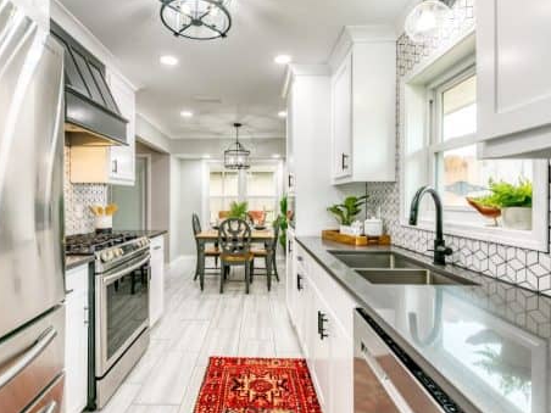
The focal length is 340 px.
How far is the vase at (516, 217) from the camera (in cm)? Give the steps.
Opposite edges: (501, 218), (532, 218)
True size ≈ 12.3 cm
Apparent size = 532 - 501 = 31 px
Distance = focal length * true size / apparent size = 340 * 12.3 / 31 = 134.9 cm
